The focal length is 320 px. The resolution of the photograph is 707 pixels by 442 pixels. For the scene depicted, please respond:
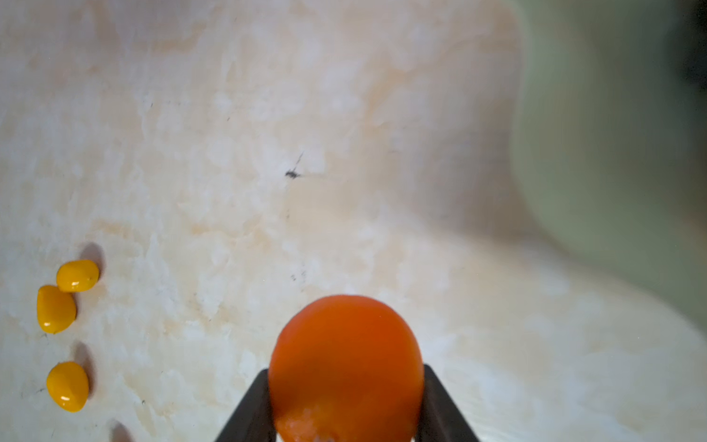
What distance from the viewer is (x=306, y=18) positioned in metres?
0.188

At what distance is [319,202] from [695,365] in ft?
0.571

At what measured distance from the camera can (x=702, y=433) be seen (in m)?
0.129

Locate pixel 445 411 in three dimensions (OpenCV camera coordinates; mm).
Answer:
(21, 41, 76)

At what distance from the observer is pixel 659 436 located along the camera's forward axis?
0.438 ft

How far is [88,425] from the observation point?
0.899ft

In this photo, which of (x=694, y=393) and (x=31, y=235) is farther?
(x=31, y=235)

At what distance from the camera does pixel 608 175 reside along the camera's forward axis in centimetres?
13.6

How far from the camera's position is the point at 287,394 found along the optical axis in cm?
8.0

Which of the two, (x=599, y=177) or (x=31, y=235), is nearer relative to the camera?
(x=599, y=177)

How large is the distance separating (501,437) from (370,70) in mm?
183

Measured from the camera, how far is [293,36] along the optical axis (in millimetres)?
192

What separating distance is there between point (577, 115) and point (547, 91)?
1.6 centimetres

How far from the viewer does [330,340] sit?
0.268 feet

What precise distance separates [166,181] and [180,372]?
0.431 ft

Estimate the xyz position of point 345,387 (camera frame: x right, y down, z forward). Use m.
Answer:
(-0.002, 0.037, 0.077)
